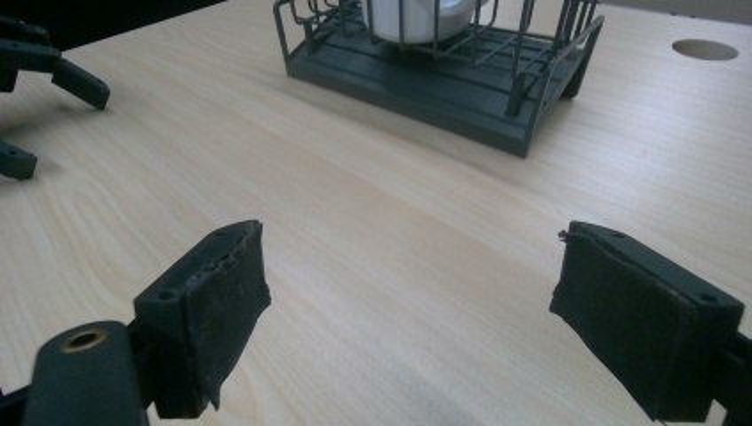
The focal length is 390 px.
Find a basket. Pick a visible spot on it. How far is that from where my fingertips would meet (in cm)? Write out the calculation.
Where the fingertips would meet: at (405, 242), depth ~ 11.2 cm
Basket: at (417, 87), depth ~ 28.3 cm
Ahead = object depth - fingertip depth = 28.3 - 11.2 = 17.1 cm
Right of the fingertips ~ 2.3 cm
Down from the fingertips ~ -10.1 cm
Straight-line distance = sqrt(ahead**2 + right**2 + down**2) = sqrt(17.1**2 + 2.3**2 + (-10.1)**2) = 20.0 cm
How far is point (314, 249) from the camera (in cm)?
20.2
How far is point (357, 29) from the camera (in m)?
0.343
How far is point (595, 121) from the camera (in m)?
0.272
